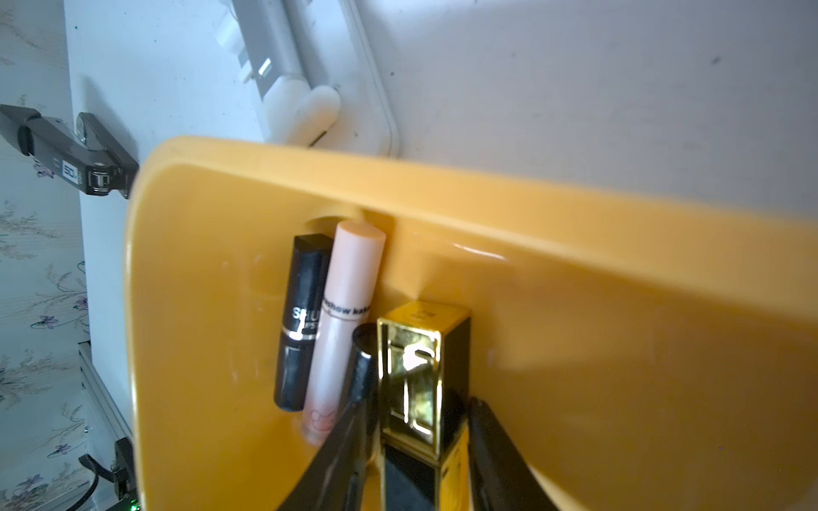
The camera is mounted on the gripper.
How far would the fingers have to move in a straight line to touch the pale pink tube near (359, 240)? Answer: 2.3 inches
